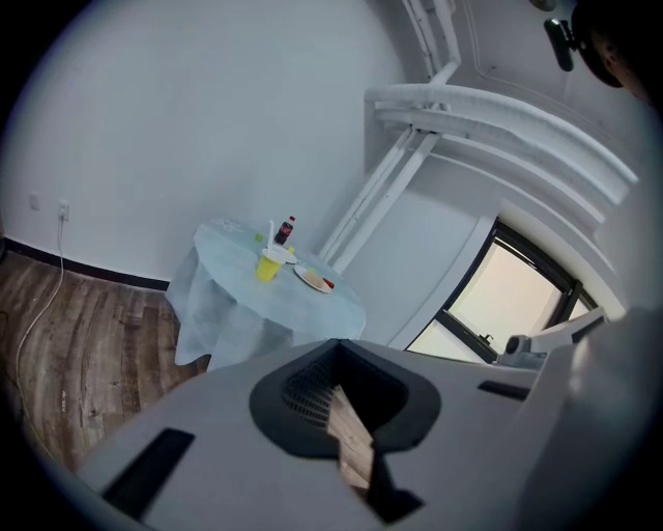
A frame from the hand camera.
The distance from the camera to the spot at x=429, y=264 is 90 centimetres.
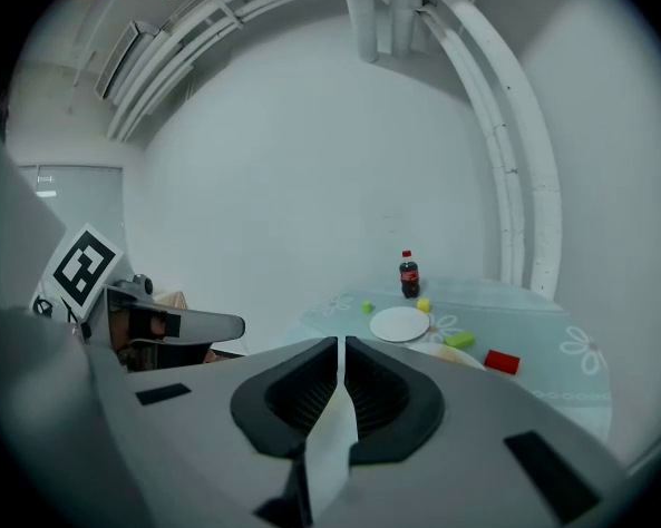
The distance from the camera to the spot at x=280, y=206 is 94 centimetres.
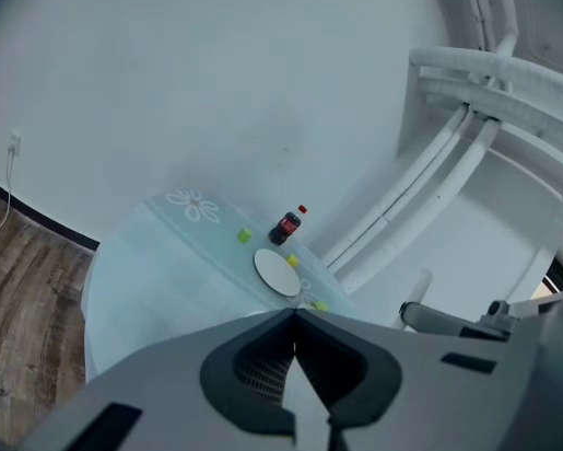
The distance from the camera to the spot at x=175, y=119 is 50 centimetres.
